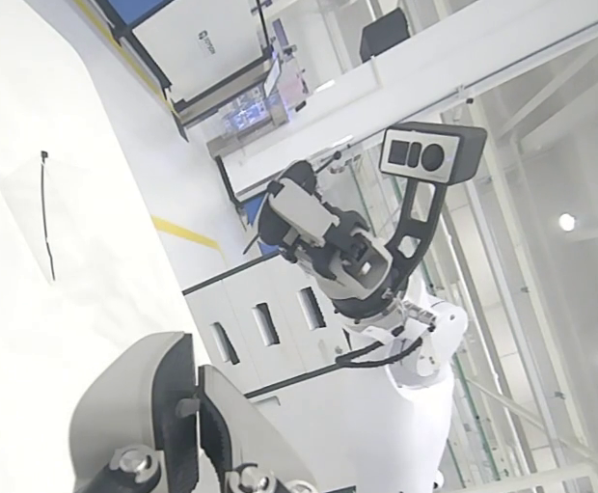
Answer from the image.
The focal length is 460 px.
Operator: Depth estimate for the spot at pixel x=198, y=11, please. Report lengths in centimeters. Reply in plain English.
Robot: Relative to the camera, the spot at pixel x=198, y=11 sits at a depth of 342.9 cm.
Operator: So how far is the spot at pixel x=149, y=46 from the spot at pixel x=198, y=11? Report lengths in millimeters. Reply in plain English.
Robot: Going straight from the spot at pixel x=149, y=46 to the spot at pixel x=198, y=11 covers 406 mm.
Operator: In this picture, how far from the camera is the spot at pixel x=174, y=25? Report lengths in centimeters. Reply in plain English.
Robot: The spot at pixel x=174, y=25 has a depth from the camera of 342.8 cm.
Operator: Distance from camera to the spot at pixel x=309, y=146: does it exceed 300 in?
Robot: no
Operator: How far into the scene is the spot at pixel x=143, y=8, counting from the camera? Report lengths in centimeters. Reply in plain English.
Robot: The distance between the lens and the spot at pixel x=143, y=8 is 302.7 cm.
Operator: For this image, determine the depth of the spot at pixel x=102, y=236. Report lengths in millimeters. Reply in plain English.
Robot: From where the picture was taken, the spot at pixel x=102, y=236 is about 488 mm away.
